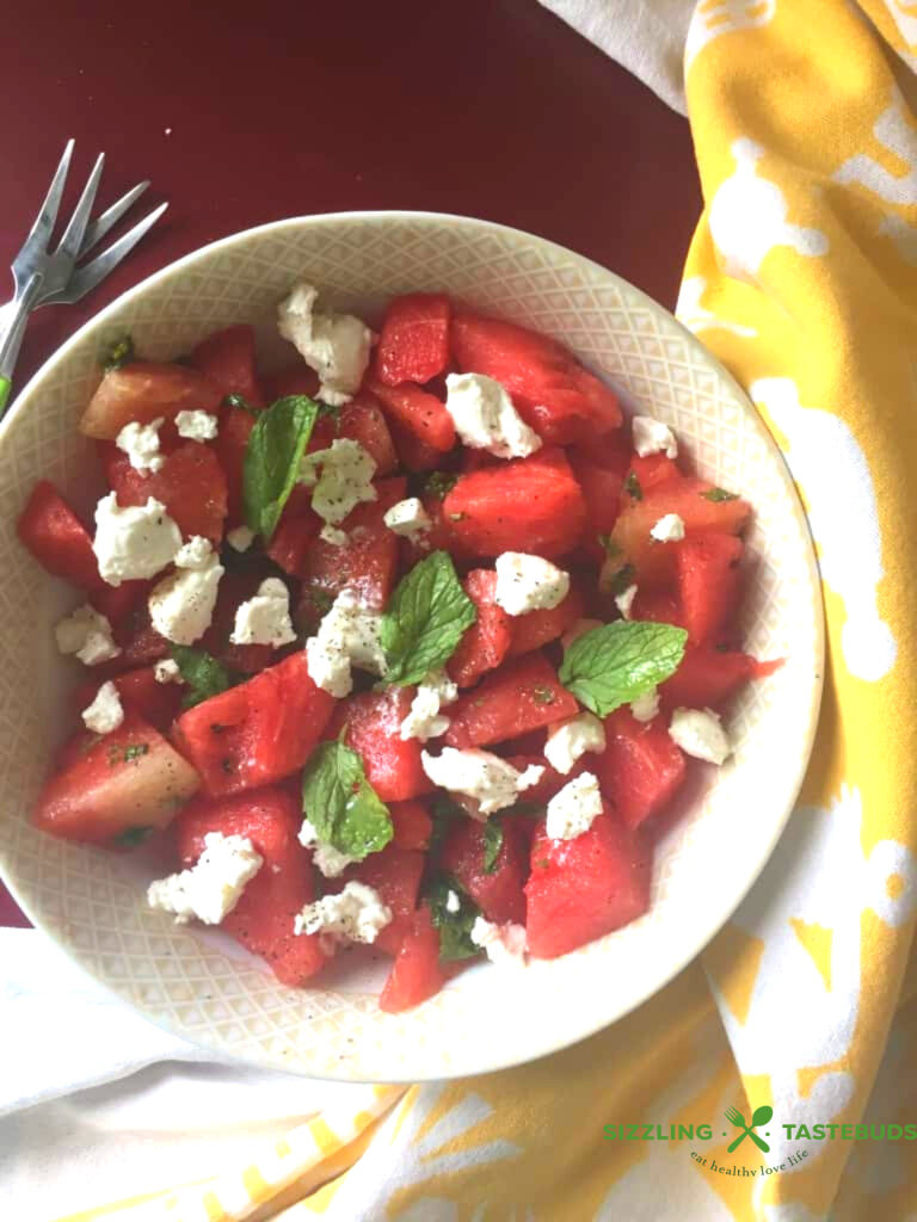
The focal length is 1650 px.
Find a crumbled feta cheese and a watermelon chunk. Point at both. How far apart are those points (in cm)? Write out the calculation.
Crumbled feta cheese: at (326, 344), depth ≈ 41.4 cm
Watermelon chunk: at (271, 878), depth ≈ 42.1 cm
Offset across the image ≈ 13.7 cm
Depth offset = 42.1 - 41.4 = 0.7 cm
Distance = √(offset across the image² + depth offset²) = √(13.7² + 0.7²) = 13.7 cm
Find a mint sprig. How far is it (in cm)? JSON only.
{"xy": [424, 619], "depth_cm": 41.9}
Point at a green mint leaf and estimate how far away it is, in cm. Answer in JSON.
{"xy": [275, 460], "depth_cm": 41.1}
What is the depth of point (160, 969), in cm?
41.6
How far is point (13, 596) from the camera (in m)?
0.411
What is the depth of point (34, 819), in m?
0.414
